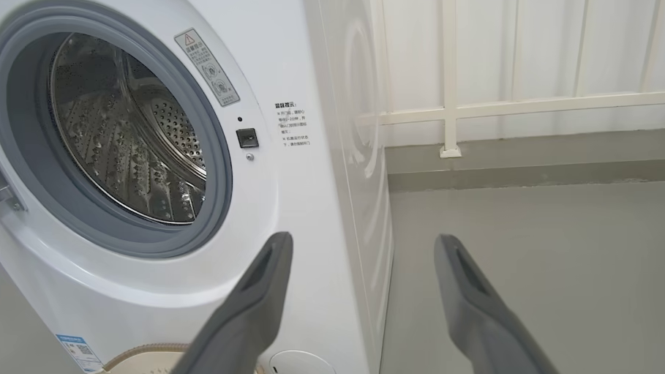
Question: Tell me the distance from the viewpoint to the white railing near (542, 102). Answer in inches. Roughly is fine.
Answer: About 40 inches.

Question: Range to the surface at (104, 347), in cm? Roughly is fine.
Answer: About 64 centimeters.

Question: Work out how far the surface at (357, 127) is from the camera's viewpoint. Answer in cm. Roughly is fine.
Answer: About 49 centimeters.

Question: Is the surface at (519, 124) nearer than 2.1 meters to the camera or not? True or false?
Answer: True.

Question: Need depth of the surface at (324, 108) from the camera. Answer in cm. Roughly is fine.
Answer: About 36 centimeters.

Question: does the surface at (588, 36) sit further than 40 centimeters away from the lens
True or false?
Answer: True.

